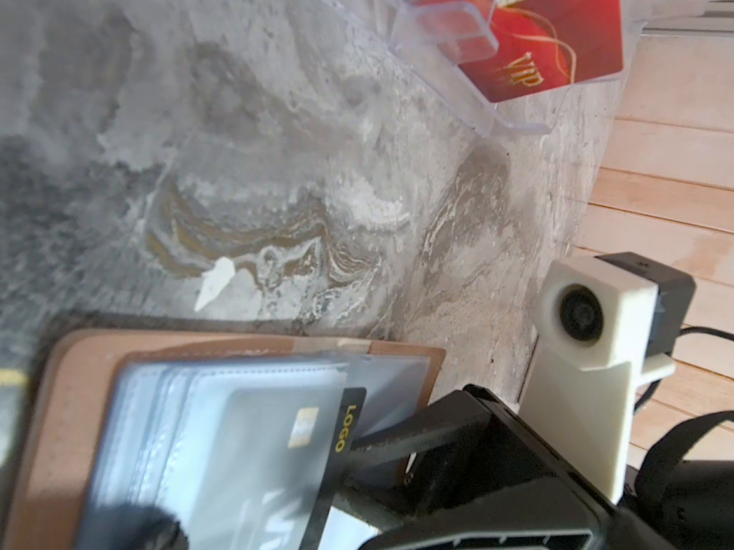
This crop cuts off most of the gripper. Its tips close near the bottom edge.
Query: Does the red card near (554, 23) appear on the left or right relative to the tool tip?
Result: Right.
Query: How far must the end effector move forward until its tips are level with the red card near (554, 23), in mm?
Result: Around 94 mm.
